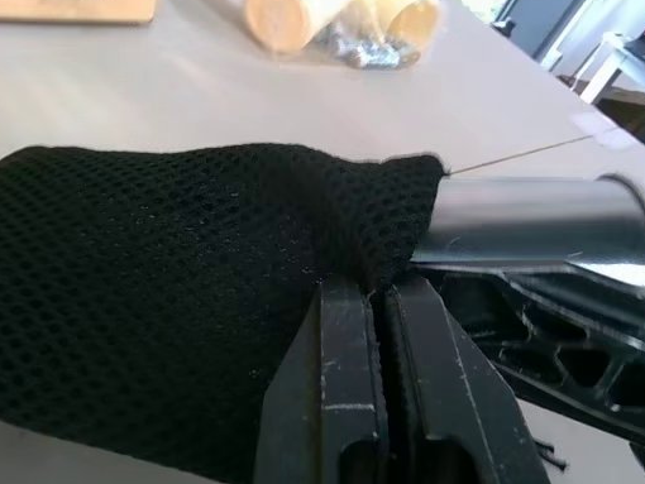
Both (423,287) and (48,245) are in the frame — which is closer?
(423,287)

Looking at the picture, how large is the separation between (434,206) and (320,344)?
0.042m

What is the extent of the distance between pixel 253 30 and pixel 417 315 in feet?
0.963

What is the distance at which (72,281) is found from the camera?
10.8 centimetres

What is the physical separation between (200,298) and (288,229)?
24mm

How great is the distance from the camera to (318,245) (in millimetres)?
103

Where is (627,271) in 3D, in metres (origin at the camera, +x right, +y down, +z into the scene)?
(0.060, 0.006, 0.098)

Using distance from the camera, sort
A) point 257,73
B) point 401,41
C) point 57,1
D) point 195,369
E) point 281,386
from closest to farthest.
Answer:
point 281,386 → point 195,369 → point 57,1 → point 257,73 → point 401,41

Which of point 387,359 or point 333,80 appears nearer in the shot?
point 387,359

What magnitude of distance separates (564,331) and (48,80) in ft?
0.768

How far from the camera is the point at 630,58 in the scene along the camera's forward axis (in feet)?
3.762

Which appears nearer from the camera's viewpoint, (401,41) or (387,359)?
(387,359)

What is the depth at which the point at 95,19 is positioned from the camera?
0.252 metres

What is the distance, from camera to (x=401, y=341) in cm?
7.0

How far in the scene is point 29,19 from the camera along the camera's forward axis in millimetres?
231

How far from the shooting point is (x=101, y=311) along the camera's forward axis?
0.103 m

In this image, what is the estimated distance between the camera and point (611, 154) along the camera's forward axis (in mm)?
478

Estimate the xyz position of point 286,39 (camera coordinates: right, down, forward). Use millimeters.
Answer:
(-23, -128, 316)

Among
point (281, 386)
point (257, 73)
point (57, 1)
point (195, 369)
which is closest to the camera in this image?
point (281, 386)

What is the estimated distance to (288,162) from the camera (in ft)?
0.381

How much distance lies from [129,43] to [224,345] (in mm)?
232

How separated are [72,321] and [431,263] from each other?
74 mm

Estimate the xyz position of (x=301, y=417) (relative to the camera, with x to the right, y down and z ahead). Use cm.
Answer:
(-0.3, 2.1, 6.0)
